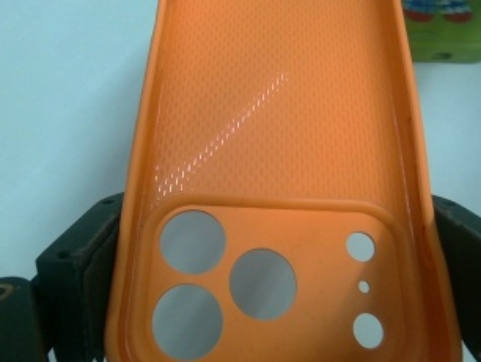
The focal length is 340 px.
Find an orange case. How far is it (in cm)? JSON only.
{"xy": [280, 145], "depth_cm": 9.8}
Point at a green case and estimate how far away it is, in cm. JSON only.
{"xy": [444, 41], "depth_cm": 19.1}
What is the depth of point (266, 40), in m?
0.12
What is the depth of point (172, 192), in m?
0.09
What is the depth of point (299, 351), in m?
0.08
